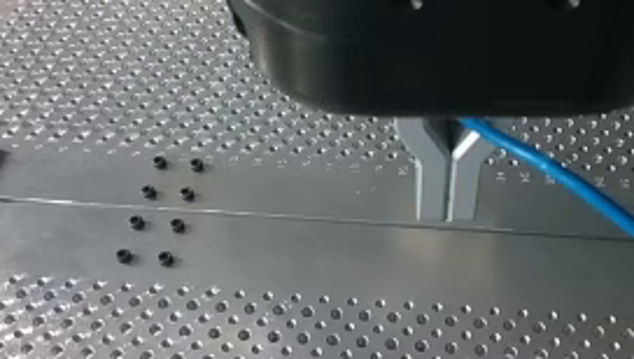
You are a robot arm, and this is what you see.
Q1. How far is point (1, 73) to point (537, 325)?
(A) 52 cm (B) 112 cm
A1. (A) 52 cm

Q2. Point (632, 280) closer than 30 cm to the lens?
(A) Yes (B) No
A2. (B) No

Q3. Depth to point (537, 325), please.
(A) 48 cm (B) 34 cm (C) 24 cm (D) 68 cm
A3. (A) 48 cm

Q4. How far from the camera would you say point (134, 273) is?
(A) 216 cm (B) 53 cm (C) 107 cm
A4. (B) 53 cm

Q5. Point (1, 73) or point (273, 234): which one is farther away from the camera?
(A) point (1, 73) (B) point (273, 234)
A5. (A) point (1, 73)

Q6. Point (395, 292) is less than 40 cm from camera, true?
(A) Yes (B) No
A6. (B) No

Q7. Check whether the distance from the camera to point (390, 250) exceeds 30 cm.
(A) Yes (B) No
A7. (A) Yes

